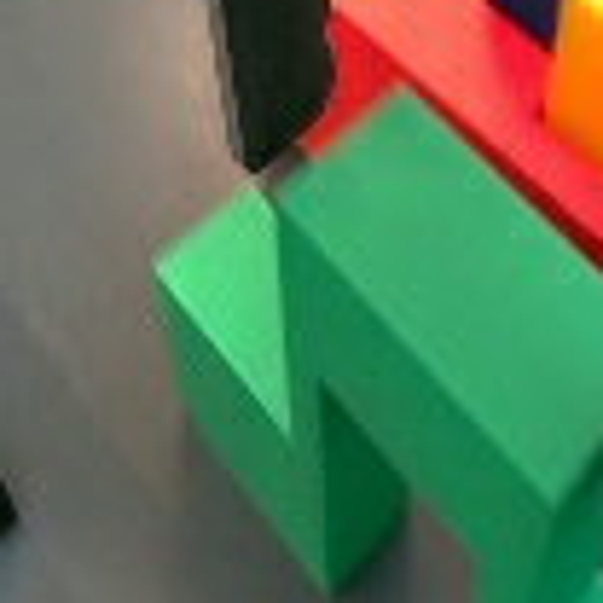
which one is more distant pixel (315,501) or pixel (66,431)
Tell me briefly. Pixel (66,431) is further.
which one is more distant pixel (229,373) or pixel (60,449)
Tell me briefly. Pixel (60,449) is further.
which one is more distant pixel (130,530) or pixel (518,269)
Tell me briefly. Pixel (130,530) is further.
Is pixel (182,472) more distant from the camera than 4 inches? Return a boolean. True
